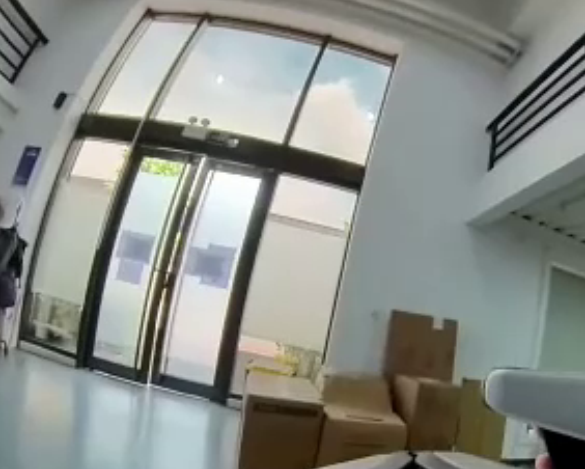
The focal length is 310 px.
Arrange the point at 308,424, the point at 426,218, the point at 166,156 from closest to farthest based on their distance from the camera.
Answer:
the point at 308,424 < the point at 426,218 < the point at 166,156

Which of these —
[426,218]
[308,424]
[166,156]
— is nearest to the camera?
[308,424]

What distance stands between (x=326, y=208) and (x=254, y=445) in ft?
7.70

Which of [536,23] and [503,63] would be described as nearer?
[536,23]

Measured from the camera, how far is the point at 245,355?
2985 millimetres

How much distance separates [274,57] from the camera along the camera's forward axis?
385.5 cm

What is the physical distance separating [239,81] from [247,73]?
0.486 ft

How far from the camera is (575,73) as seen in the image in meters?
1.87

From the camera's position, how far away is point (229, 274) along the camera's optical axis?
3.22 m

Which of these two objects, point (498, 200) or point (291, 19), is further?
point (291, 19)

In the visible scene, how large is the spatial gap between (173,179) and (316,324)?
211.9 centimetres

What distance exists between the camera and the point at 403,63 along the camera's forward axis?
135.21 inches

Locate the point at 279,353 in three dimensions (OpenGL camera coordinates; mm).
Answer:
(-173, -1134, -2969)

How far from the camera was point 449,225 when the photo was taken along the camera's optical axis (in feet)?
9.46

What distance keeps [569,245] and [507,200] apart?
4.885ft

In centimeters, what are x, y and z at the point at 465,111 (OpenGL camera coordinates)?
(187.1, 152.8, -322.5)

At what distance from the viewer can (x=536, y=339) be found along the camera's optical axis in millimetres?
2480

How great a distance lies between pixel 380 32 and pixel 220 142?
2.26 m

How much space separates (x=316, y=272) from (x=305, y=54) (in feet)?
8.83

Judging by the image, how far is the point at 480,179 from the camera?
9.441 ft

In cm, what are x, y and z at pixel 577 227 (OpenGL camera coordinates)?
(296.6, 23.2, -245.5)

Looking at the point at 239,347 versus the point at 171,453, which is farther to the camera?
the point at 239,347

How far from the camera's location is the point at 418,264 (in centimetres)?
280.4
